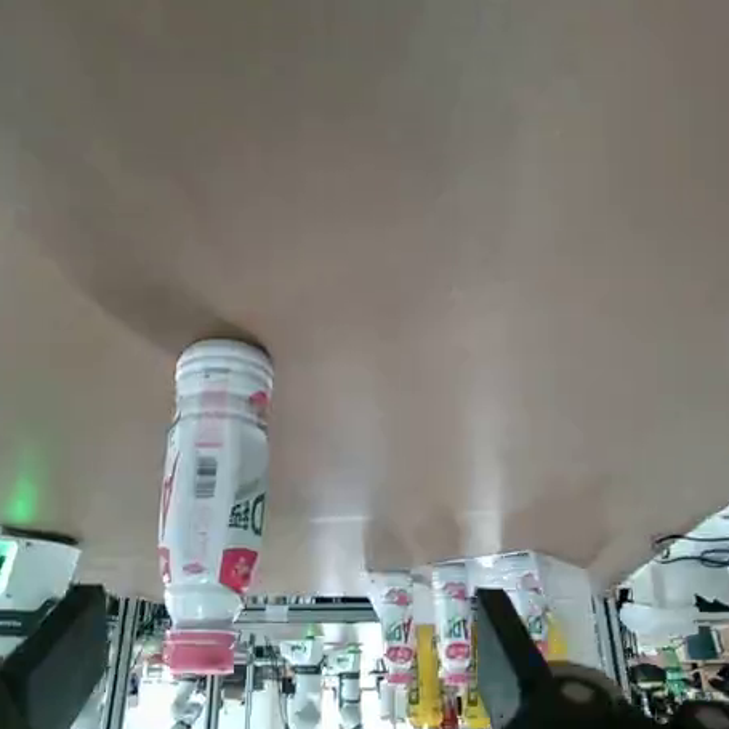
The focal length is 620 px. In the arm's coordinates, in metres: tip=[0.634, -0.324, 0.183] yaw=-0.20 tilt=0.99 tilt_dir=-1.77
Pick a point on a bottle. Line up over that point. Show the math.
Bottle: pixel (212, 499)
Spot straight below the gripper: (304, 87)
Error right in the picture ≈ -0.062 m
Error up in the picture ≈ -0.189 m
Picture right, in the arm's axes = (cos(yaw), sin(yaw)) = (cos(-0.20), sin(-0.20)) = (0.980, -0.199)
Picture up, in the arm's axes = (-sin(yaw), cos(yaw)) = (0.199, 0.980)
Move = error right · picture right + error up · picture up = -0.062 · (0.980, -0.199) + (-0.189) · (0.199, 0.980) = (-0.098, -0.173) m
Target = tip + move = (0.634, -0.324) + (-0.098, -0.173) = (0.536, -0.497) m
Distance to move = √((-0.098)² + (-0.173)²) = 0.199 m
Lined up before the move (within 0.02 m)? 0.199 ≥ 0.02, so no
